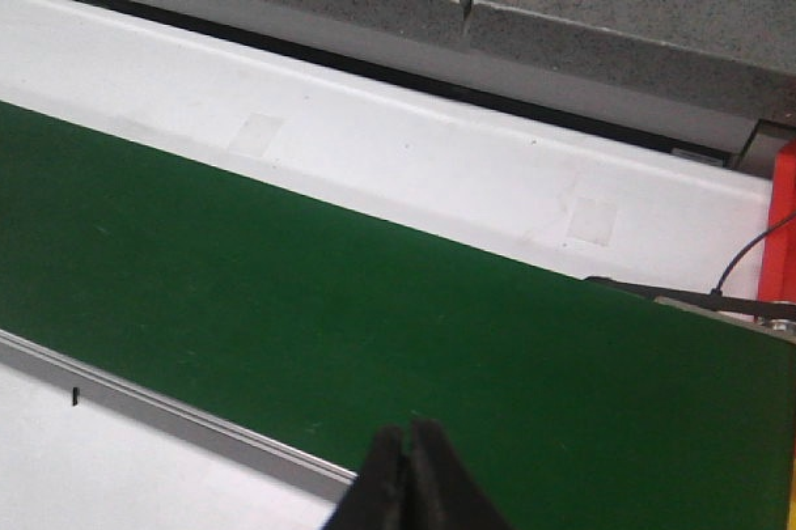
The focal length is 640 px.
Query: Compute the depth of the red plastic tray at (795, 247) in camera coordinates. In cm, please. Leave out the unit.
Result: 45.1
Query: Is the red plastic tray at (795, 247) on the left or right of the gripper as seen in the photo?
Result: right
